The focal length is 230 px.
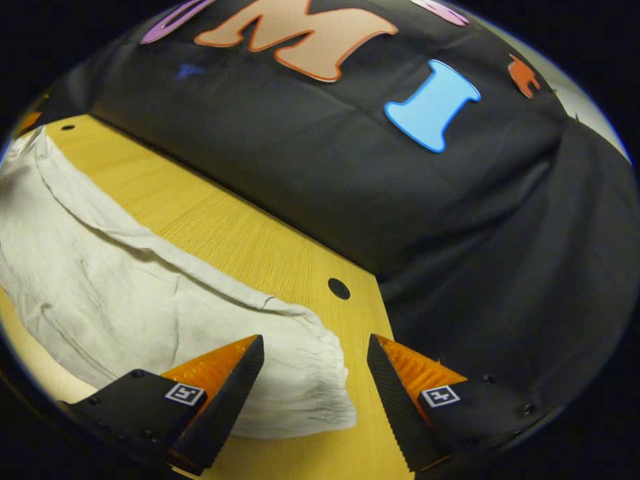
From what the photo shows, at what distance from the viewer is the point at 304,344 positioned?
24.6cm

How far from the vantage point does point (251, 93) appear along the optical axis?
1.293 ft

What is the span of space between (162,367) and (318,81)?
1.963 ft

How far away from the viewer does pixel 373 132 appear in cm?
44.3

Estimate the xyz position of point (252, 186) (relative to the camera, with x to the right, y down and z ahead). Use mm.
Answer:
(-165, -149, 514)

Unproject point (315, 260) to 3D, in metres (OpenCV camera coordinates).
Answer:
(-0.011, 0.053, 0.501)

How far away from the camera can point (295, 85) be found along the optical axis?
38.5 centimetres

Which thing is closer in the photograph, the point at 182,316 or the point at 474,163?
the point at 182,316

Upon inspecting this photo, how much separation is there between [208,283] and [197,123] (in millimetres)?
479

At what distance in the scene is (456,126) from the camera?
0.415 meters

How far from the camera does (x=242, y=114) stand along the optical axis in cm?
42.8

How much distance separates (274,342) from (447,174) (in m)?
0.555

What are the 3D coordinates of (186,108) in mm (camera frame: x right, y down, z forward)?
(-339, -388, 399)

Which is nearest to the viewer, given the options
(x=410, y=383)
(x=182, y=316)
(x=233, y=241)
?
(x=410, y=383)

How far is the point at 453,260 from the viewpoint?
1.971 ft

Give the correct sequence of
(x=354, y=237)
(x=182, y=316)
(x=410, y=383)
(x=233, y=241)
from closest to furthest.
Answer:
(x=410, y=383)
(x=182, y=316)
(x=233, y=241)
(x=354, y=237)

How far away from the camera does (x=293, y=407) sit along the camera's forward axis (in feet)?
0.521

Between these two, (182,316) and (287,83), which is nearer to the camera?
(182,316)

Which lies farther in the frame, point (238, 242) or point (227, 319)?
point (238, 242)

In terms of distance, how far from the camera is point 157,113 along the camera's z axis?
388mm

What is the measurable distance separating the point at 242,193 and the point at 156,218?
0.269 metres

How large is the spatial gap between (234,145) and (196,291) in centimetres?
41.9

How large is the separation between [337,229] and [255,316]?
36.9 centimetres
